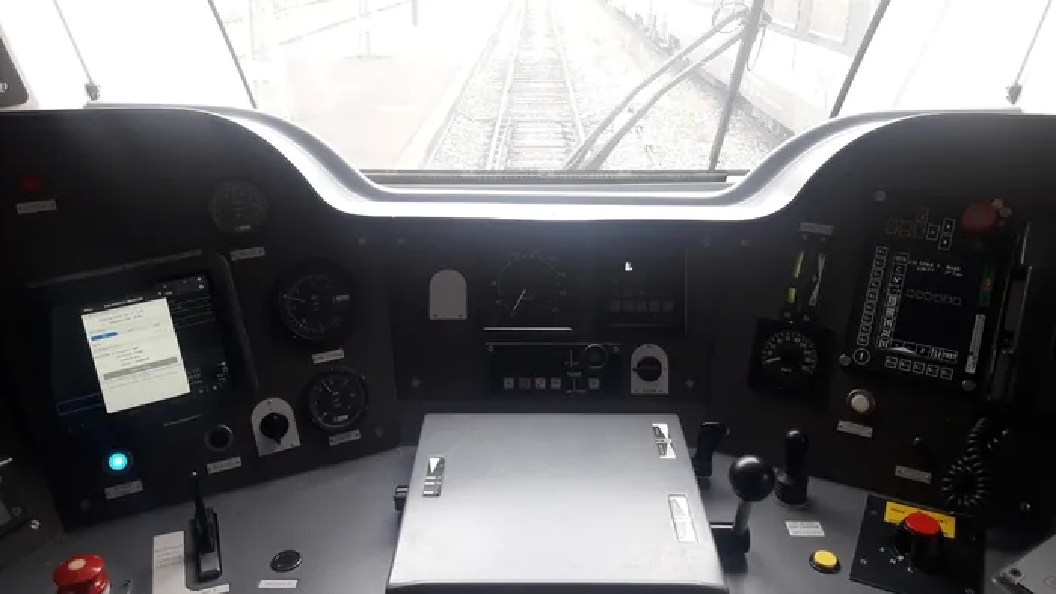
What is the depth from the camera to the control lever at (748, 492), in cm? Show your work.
Opposite edges: (758, 457), (724, 557)
Real span across the view ≈ 19.1 cm
Span in pixels = √((758 − 724)² + (557 − 457)²) = 106 px
Focal length ≈ 730 px
Depth = focal length × real span ÷ span in pixels = 730 × 19.1 ÷ 106 = 131.5 cm
